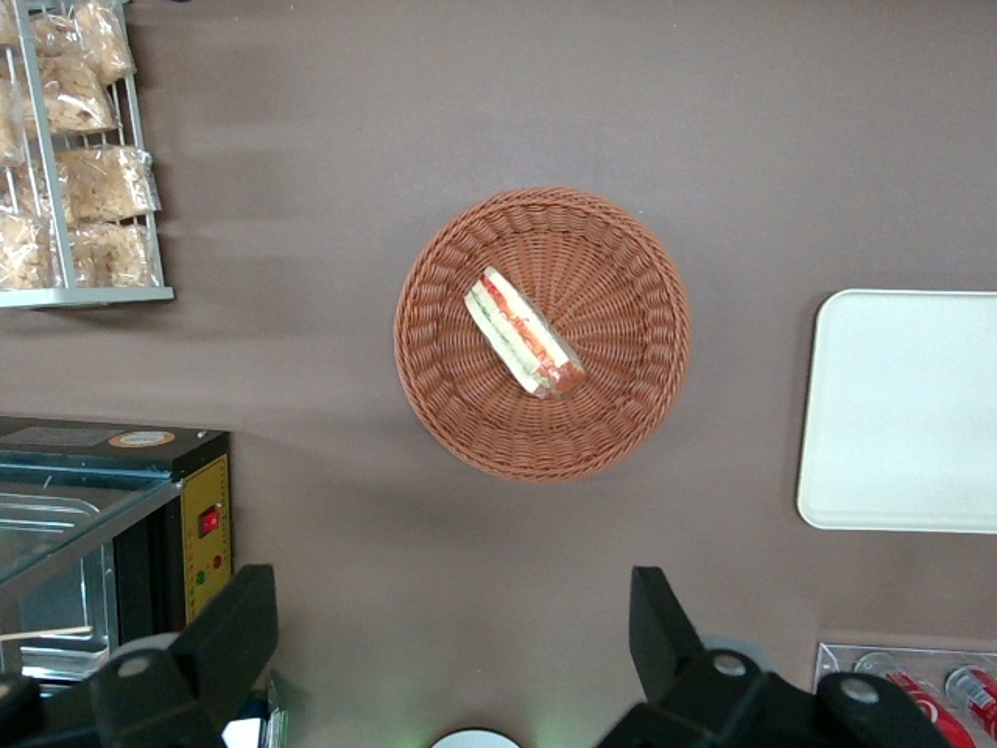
Can you estimate how wide the sandwich actually is (centimeters)? Return JSON. -> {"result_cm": 5.4}
Looking at the round reddish-brown basket, how wide is it (centimeters)? Return JSON. -> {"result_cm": 29.2}
I want the one farther from the camera, the sandwich or the cream tray. Return JSON. -> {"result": "cream tray"}
Estimate how far from the lens the round reddish-brown basket is. (Unit: centimeters) Return JSON. -> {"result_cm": 63.2}
